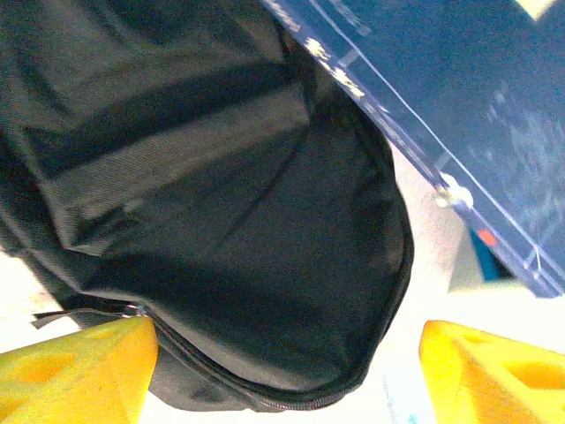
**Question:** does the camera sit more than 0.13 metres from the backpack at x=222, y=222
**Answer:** yes

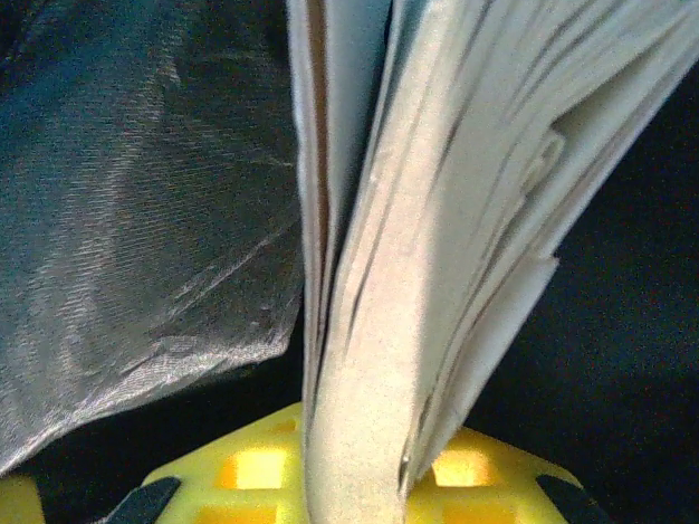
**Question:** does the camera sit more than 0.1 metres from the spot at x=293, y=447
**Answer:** no

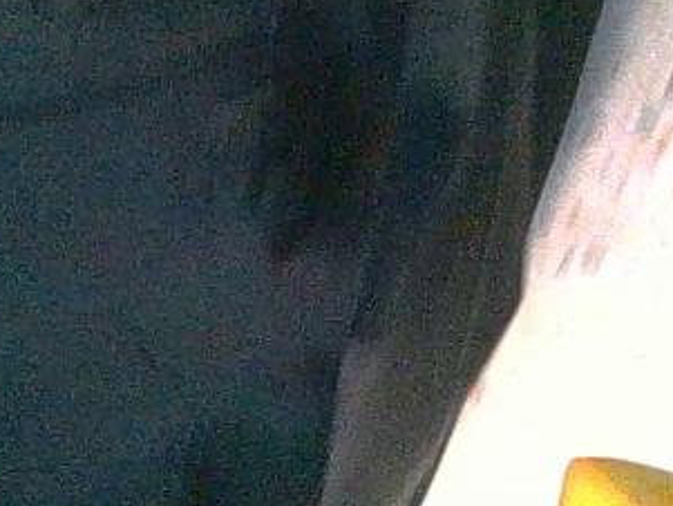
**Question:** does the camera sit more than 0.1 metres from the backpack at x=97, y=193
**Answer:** yes

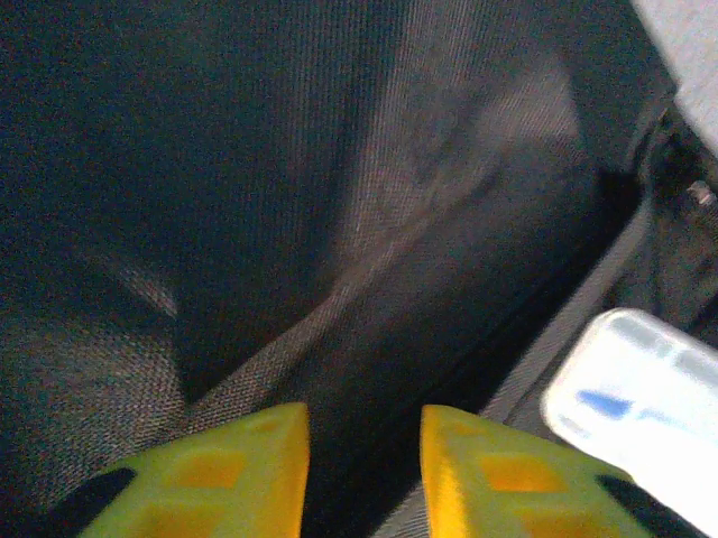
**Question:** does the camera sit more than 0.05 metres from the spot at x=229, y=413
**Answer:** yes

